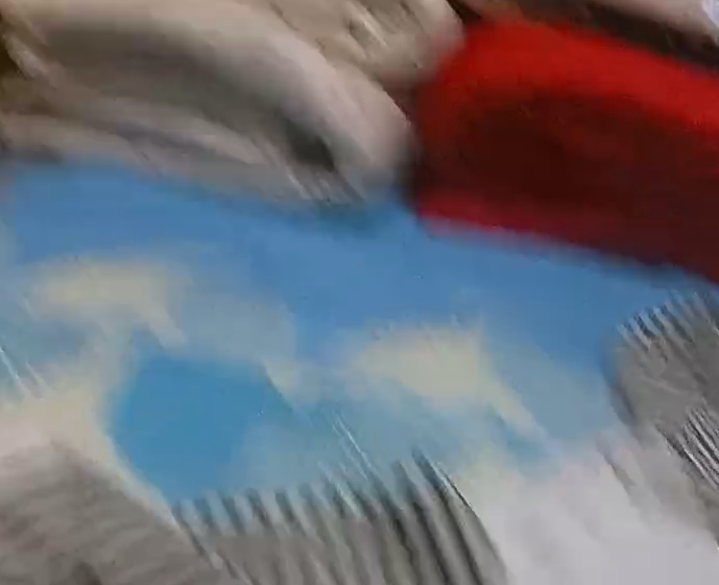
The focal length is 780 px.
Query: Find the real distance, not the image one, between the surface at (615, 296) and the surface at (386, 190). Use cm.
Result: 30.9 cm
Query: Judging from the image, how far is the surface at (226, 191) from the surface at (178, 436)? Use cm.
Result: 45.6 cm
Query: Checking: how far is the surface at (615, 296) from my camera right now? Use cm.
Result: 84.0 cm
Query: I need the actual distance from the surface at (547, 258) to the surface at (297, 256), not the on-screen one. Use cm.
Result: 30.0 cm
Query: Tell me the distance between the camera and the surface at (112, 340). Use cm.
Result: 62.8 cm
